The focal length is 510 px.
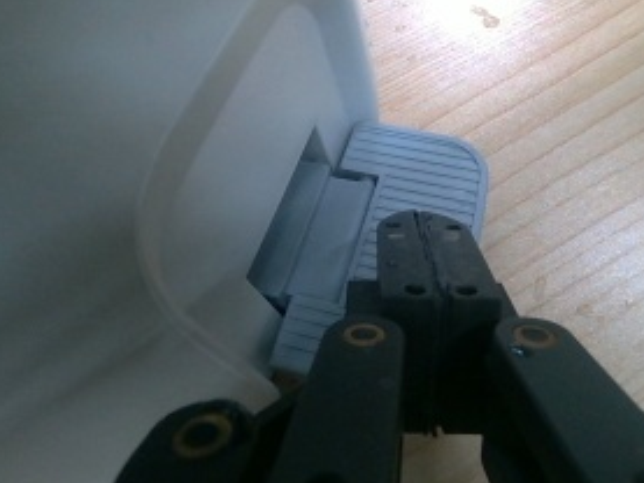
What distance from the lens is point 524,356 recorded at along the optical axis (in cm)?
6.4

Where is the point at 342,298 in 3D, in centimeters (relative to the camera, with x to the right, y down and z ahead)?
(0.4, 1.1, 9.8)

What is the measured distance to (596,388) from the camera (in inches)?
2.24

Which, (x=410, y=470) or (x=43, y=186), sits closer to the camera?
(x=43, y=186)

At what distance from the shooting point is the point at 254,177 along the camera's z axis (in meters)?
0.100

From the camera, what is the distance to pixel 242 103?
90mm

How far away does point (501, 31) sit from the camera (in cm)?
16.2

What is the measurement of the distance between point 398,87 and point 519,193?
0.056 m

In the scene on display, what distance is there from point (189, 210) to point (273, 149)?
0.084ft

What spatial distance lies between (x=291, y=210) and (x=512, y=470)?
77mm

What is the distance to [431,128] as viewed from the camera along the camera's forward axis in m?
0.149

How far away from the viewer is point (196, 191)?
0.086 m

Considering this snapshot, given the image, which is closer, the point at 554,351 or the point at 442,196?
the point at 554,351

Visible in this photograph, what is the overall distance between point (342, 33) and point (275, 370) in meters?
0.076

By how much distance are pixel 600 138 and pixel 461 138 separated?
3.8 centimetres

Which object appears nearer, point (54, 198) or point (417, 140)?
point (54, 198)

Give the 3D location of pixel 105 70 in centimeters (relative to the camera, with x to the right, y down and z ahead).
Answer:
(-2.7, -2.2, 6.5)

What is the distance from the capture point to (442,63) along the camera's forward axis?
161 millimetres

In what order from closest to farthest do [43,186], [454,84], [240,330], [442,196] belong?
[43,186]
[240,330]
[442,196]
[454,84]

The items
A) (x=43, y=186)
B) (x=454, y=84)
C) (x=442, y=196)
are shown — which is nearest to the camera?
(x=43, y=186)

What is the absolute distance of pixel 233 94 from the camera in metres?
0.087

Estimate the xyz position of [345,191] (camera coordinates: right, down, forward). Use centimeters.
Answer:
(0.6, -1.3, 12.6)
